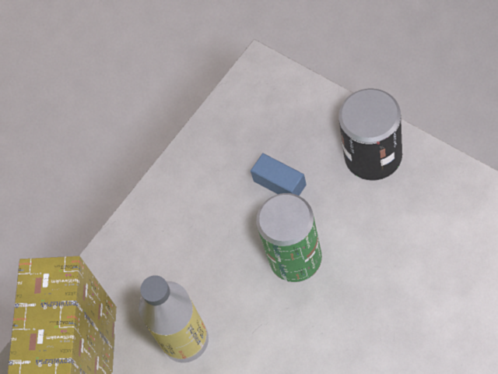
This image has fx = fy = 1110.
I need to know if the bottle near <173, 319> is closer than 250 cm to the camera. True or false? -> True.
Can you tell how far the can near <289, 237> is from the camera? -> 125 cm.
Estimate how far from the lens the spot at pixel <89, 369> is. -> 124 cm.
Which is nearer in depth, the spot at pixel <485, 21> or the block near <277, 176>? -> The block near <277, 176>.
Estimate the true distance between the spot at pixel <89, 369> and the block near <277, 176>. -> 34 cm.
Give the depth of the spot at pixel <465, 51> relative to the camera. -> 242 cm.
